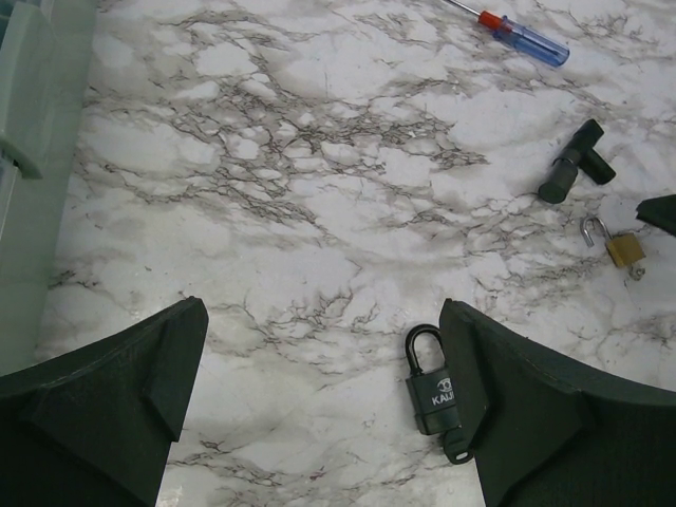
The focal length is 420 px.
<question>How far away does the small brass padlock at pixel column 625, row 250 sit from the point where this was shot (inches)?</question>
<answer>Around 17.6 inches</answer>
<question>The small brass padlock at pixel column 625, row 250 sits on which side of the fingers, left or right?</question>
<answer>Right</answer>
